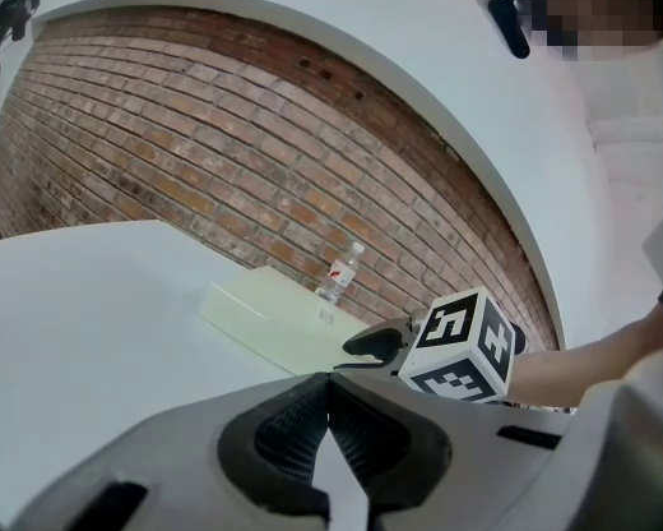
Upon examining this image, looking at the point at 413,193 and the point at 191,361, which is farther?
the point at 413,193

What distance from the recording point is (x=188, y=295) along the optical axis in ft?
0.907

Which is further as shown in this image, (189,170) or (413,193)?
(413,193)

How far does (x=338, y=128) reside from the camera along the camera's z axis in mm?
498

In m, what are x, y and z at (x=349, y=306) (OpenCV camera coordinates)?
(0.061, 0.136, 0.621)

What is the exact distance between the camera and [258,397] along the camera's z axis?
71 mm

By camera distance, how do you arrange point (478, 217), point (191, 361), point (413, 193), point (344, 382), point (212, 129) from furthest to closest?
point (478, 217) → point (413, 193) → point (212, 129) → point (191, 361) → point (344, 382)

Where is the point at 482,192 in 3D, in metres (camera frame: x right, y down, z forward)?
(0.588, -0.294, 0.628)

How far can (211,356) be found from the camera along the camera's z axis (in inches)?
8.01

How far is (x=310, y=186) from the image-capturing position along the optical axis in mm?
521

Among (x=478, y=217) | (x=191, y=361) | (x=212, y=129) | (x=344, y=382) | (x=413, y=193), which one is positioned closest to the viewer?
(x=344, y=382)

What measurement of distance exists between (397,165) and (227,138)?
500mm

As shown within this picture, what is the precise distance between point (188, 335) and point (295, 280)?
0.371m

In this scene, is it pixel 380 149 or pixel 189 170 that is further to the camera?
pixel 380 149

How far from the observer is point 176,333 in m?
0.197

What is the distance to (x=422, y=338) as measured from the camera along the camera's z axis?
0.155 metres

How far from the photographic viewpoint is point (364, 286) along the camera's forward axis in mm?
615

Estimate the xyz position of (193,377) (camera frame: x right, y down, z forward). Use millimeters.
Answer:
(-152, 121, 162)

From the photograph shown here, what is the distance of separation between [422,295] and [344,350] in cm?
50.9

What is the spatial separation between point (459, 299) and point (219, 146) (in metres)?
0.629

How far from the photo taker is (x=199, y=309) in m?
0.266

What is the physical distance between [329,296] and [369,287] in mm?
152

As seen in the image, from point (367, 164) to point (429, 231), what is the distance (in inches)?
11.85
